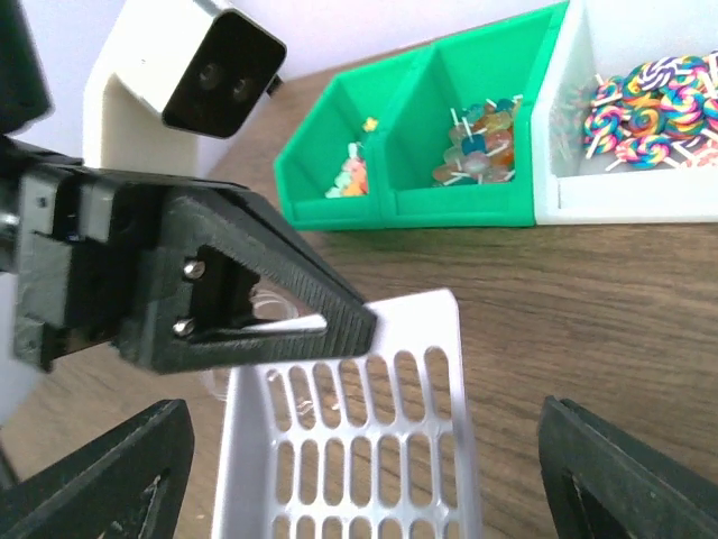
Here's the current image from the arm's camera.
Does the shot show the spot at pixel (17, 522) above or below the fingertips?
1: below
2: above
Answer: 1
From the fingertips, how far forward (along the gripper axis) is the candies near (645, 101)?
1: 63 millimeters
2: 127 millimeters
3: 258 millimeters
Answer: 3
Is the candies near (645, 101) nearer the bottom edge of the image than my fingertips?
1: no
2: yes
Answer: 1
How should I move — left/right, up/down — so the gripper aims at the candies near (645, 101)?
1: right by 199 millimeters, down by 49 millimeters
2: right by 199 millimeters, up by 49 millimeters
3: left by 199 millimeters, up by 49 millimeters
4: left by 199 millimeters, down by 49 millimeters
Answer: 2
